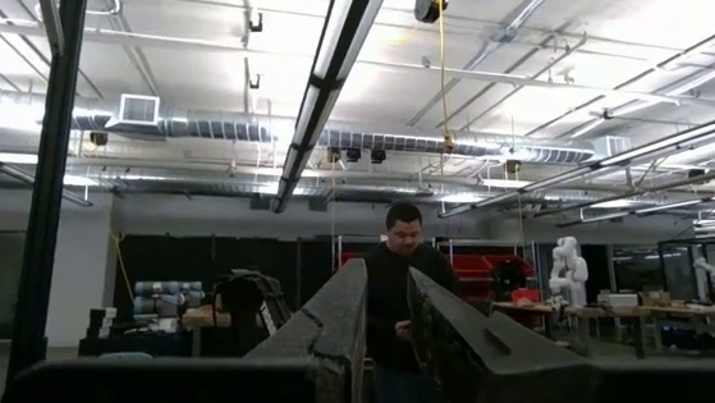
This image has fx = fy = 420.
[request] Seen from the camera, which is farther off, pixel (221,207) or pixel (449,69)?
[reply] pixel (221,207)
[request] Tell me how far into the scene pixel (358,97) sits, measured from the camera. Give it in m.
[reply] 3.72 m
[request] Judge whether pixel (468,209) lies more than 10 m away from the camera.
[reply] no
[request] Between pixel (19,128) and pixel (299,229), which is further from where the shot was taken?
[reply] pixel (299,229)
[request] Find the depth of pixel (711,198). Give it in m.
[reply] 5.03 m
